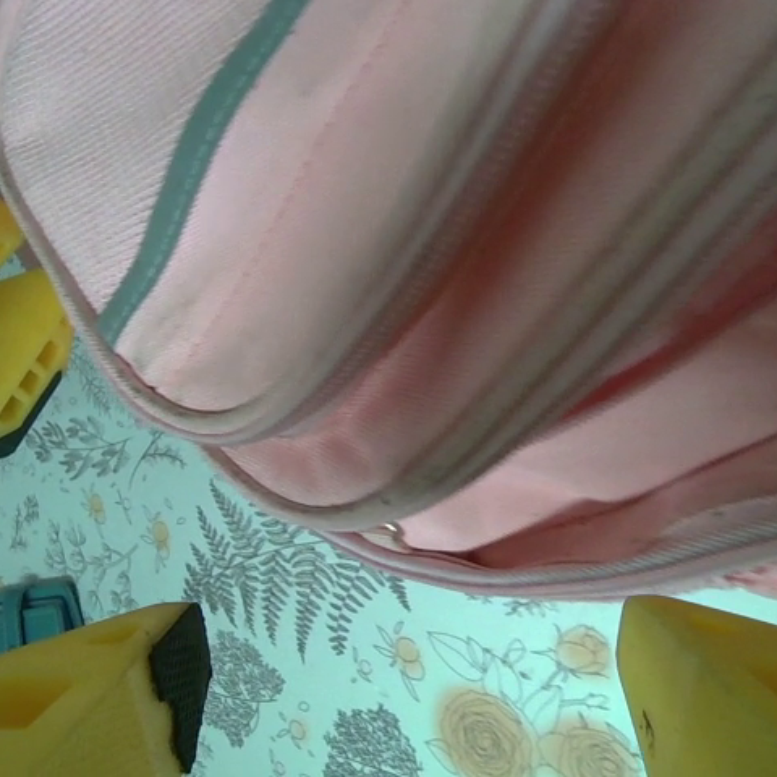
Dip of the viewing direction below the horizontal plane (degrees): 56
